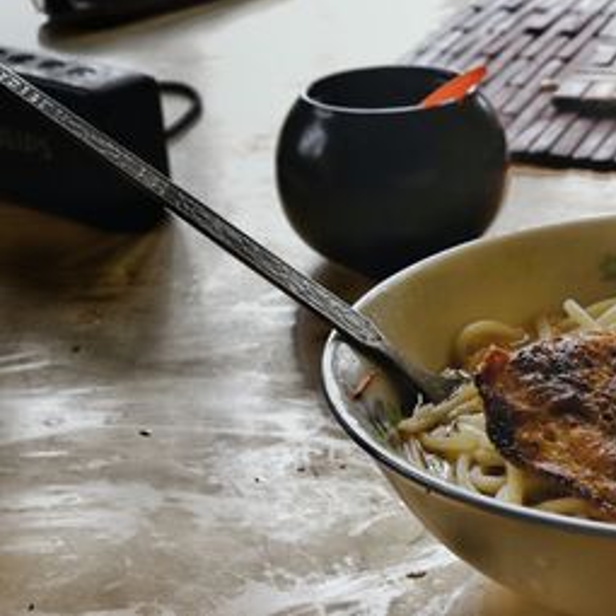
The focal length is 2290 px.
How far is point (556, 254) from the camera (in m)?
0.71
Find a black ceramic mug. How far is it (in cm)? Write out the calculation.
Location: (390, 167)
Edge pixels: (279, 172), (506, 163)
Apparent size = sqrt((506 - 279)^2 + (172 - 163)^2) = 227 px
True size: about 8.1 cm
Distance from the camera = focal length * true size / apparent size = 2290 * 8.1 / 227 = 81.7 cm
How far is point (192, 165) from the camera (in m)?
0.93
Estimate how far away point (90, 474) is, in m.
0.71
